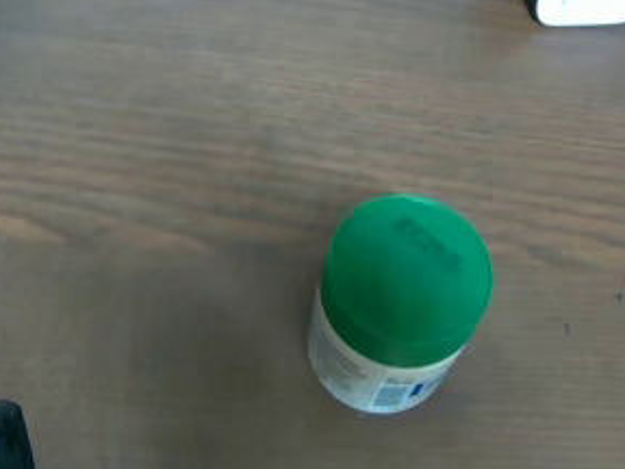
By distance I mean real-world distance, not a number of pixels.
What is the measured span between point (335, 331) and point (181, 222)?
0.419 ft

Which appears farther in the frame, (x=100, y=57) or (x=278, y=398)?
(x=100, y=57)

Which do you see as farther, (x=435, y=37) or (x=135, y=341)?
(x=435, y=37)

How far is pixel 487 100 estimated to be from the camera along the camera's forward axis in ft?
1.43

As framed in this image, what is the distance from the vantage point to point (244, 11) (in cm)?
45.9

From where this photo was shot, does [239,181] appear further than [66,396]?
Yes

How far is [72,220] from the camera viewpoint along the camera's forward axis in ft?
1.20

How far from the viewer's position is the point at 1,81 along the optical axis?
0.41 meters

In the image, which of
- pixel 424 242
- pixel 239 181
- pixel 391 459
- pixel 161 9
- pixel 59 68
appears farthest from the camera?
pixel 161 9

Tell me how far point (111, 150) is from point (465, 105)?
212 mm

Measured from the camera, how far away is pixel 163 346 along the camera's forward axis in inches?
13.21

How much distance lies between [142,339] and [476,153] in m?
0.22

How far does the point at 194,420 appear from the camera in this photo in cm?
31.9

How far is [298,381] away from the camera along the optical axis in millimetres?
332

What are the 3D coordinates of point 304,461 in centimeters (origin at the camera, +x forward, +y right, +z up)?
(31.3, -0.3, -9.8)

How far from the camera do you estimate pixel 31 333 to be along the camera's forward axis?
334 mm

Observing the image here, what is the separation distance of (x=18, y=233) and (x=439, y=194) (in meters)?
0.22

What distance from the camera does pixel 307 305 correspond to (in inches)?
13.88

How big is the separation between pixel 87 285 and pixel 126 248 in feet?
0.09

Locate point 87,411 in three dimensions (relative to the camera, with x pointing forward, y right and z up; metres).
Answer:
(0.317, -0.097, -0.076)

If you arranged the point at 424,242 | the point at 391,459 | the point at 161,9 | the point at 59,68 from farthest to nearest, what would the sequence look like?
the point at 161,9 > the point at 59,68 > the point at 391,459 > the point at 424,242

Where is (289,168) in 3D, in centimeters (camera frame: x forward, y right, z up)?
(39.6, -1.2, 3.7)

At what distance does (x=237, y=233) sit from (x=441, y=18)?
220 mm
